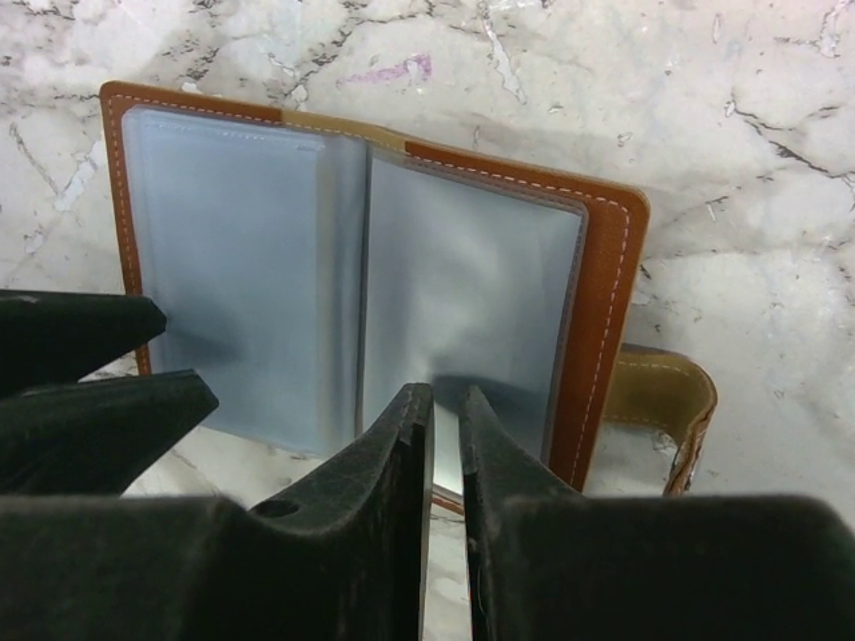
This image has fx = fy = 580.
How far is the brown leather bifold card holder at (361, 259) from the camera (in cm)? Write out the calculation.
Physical size ≈ 17.3 cm
Opposite edges: (119, 245), (713, 387)
Size in pixels = √((713 - 119)² + (387 - 245)²) = 611 px
Depth = focal length × physical size / size in pixels = 580 × 17.3 / 611 = 16.4 cm
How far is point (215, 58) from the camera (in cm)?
15.6
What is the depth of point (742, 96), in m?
0.120
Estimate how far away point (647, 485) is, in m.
0.160
